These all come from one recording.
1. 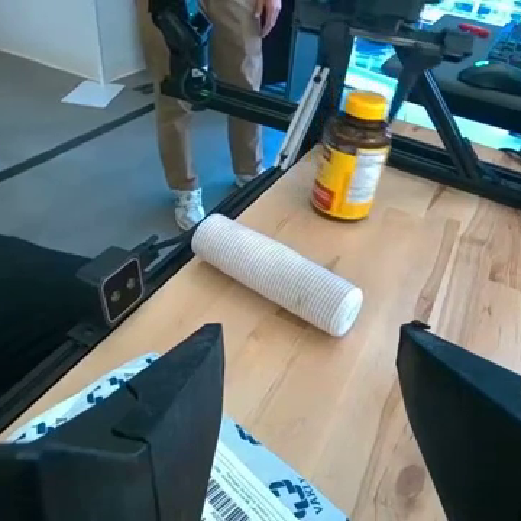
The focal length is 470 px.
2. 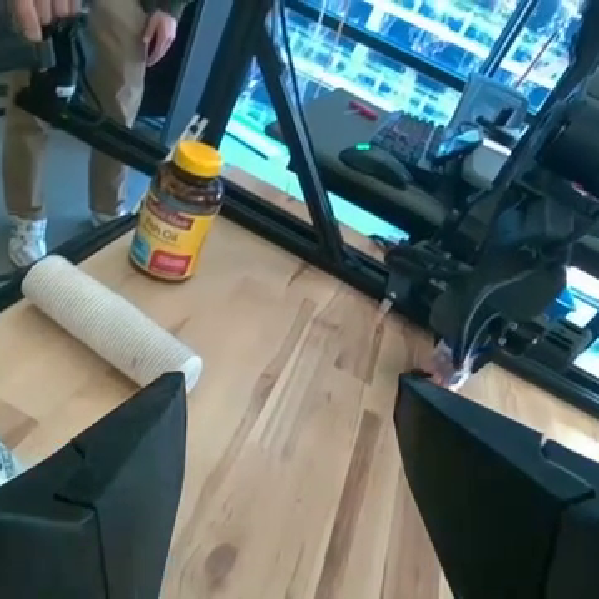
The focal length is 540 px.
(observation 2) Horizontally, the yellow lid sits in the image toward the left.
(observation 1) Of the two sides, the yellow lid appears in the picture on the right.
